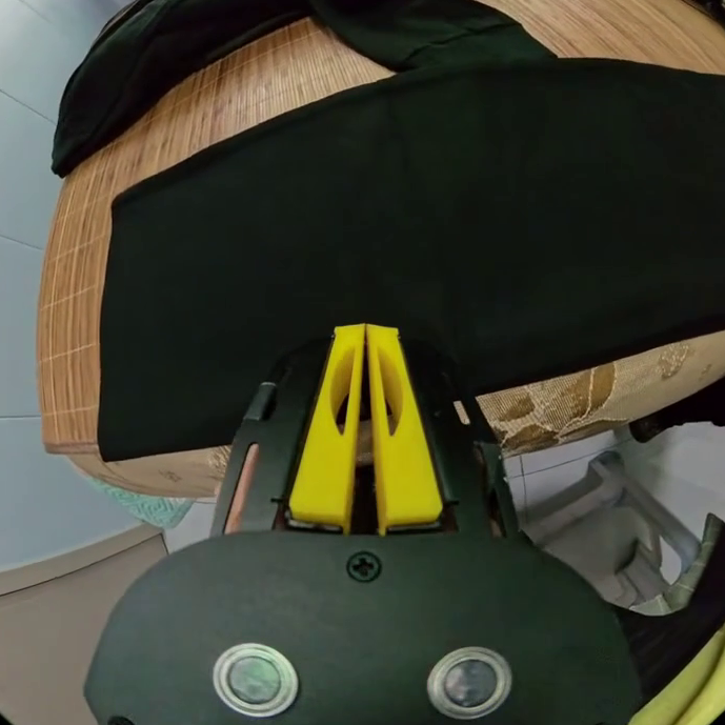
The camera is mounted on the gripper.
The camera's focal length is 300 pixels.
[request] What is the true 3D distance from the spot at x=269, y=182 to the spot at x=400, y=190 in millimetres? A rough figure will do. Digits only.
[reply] 116
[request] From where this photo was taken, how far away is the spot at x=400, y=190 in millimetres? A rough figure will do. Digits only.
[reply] 194
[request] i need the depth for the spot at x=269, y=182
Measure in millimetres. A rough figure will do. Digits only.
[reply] 220
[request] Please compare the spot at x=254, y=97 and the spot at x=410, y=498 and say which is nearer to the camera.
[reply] spot at x=410, y=498
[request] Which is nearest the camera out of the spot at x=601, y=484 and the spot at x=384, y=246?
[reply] spot at x=384, y=246
